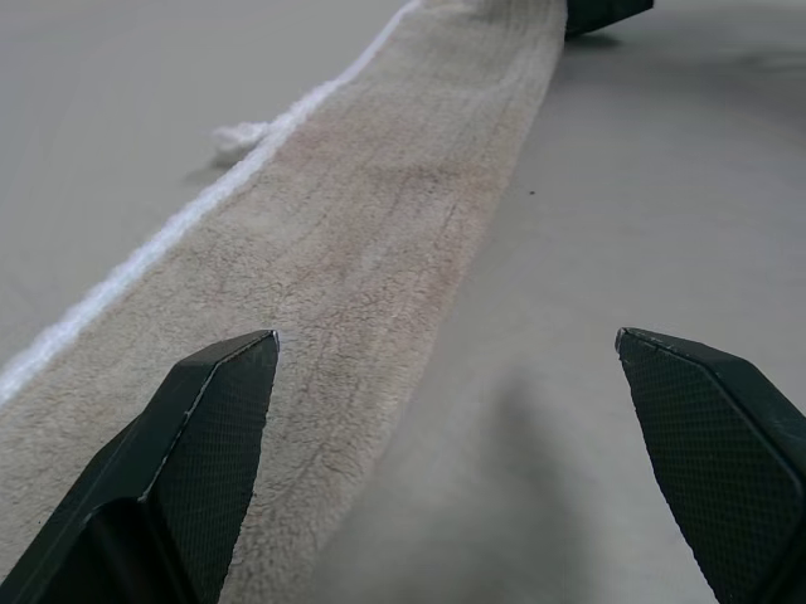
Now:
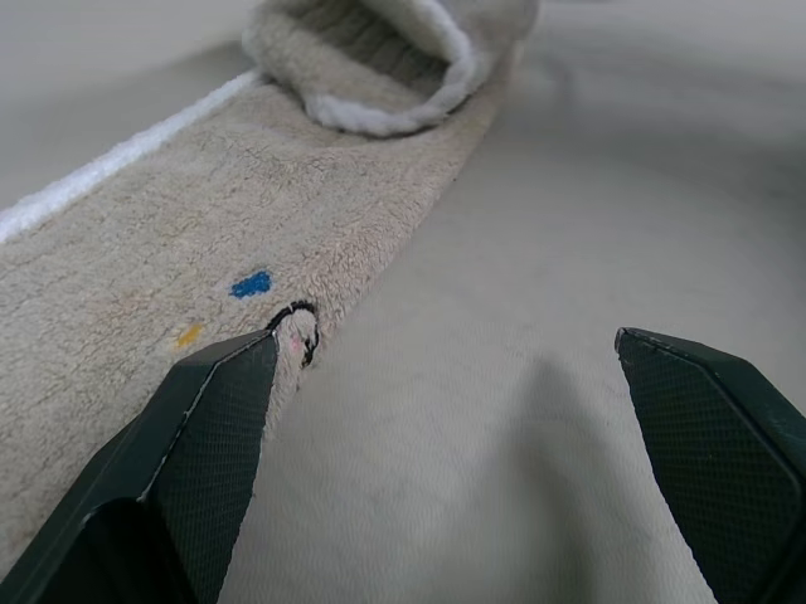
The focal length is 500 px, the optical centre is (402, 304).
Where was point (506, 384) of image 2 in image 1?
[617, 373]
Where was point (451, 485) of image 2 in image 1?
[586, 462]
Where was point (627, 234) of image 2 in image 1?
[703, 227]
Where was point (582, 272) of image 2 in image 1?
[667, 267]
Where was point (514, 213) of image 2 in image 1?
[596, 216]
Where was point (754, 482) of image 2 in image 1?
on the gripper
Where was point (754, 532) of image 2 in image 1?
on the gripper
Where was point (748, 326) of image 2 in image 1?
out of view
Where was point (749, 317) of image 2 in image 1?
out of view
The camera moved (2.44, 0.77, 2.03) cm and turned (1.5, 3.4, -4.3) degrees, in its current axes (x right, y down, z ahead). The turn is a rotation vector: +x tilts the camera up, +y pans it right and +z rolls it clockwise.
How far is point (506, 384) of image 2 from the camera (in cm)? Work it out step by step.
Same point in image 1: (617, 373)
Lens distortion: small
With the camera's turn undone = (617, 373) rotated by (-1.5, -3.4, 4.3) degrees = (577, 399)
Parallax in x = 577 - 506 = 71 px
Pixels from centre = 577 - 402 = 175 px
Depth = (focal length * move right - pixels from centre * move ahead) / parallax = (500 * 2.44 - 175 * 2.03) / 71 = (1220 - 355.25) / 71 = 864.75 / 71 = 12.2 cm
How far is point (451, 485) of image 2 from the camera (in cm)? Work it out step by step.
Same point in image 1: (586, 462)
Lens distortion: small
With the camera's turn undone = (586, 462) rotated by (-1.5, -3.4, 4.3) degrees = (542, 486)
Parallax in x = 542 - 451 = 91 px
Pixels from centre = 542 - 402 = 140 px
Depth = (focal length * move right - pixels from centre * move ahead) / parallax = (500 * 2.44 - 140 * 2.03) / 91 = (1220 - 284.2) / 91 = 935.8 / 91 = 10.3 cm
